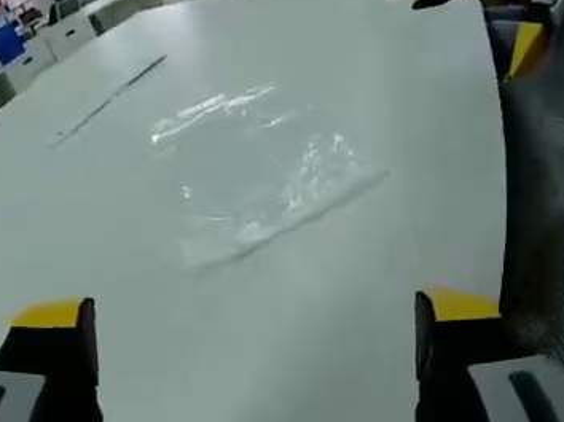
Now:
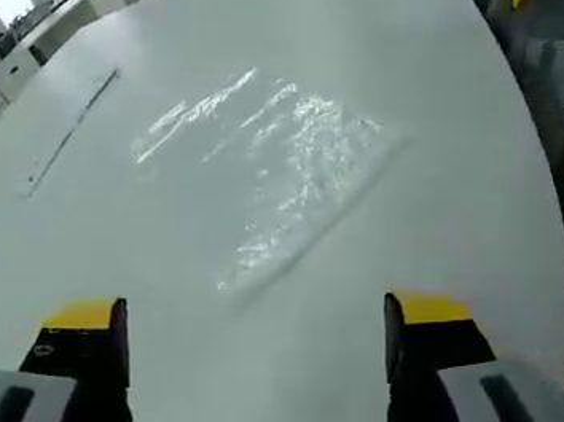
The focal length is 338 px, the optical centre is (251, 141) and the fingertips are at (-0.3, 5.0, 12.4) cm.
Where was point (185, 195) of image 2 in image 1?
[190, 174]
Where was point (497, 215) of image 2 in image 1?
[444, 255]
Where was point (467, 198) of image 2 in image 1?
[422, 234]
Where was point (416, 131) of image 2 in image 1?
[400, 169]
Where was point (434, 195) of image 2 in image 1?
[393, 224]
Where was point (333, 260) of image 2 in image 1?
[289, 255]
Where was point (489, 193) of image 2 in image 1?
[444, 235]
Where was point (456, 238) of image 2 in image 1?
[400, 265]
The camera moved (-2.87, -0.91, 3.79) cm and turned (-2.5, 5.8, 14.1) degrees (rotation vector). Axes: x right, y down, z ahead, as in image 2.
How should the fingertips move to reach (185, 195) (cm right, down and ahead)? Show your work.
In image 1: (190, 174)
Lens distortion: small
With the camera's turn undone = (190, 174) rotated by (2.5, -5.8, -14.1) degrees = (163, 178)
Parallax in x = 163 − 185 = -22 px
Pixels from centre = 163 − 251 = -88 px
Depth = (focal length × move right − pixels from centre × move ahead) / parallax = (338 × (-2.87) − (-88) × 3.79) / (-22) = (-970.06 − (-333.52)) / (-22) = -636.54 / (-22) = 28.9 cm
Right of the camera ≈ -5.8 cm
Down from the camera ≈ 4.7 cm
From the fingertips = (right, down, depth) − fingertips = (-5.8, 4.7, 28.9) − (-0.3, 5.0, 12.4) = (-5.5, -0.3, 16.5) cm
Between the fingers? no
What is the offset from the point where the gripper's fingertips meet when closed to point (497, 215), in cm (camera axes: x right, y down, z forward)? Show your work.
In image 1: (444, 255)
Lens distortion: too large to triangulate
Estimated depth ≈ 16.3 cm
Right of the camera ≈ 15.1 cm
Down from the camera ≈ 4.5 cm
From the fingertips = (right, down, depth) − fingertips = (15.1, 4.5, 16.3) − (-0.3, 5.0, 12.4) = (15.4, -0.5, 3.9) cm
Between the fingers? no
